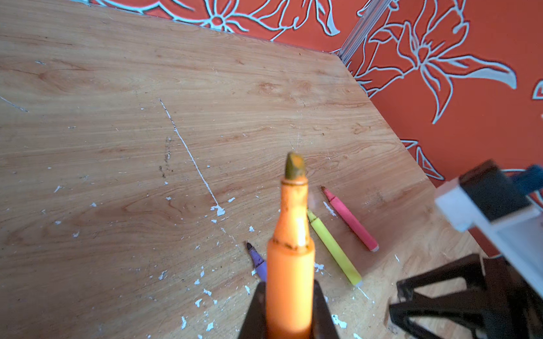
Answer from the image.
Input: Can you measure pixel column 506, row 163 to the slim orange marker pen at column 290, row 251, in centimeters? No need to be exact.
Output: 69
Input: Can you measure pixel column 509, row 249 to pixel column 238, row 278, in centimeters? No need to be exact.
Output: 23
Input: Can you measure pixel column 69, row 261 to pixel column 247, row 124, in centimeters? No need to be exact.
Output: 26
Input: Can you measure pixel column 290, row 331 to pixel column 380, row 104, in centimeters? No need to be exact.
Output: 76
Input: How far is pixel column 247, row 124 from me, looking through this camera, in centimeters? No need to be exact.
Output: 37
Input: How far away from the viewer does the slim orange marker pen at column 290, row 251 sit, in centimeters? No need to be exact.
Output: 6
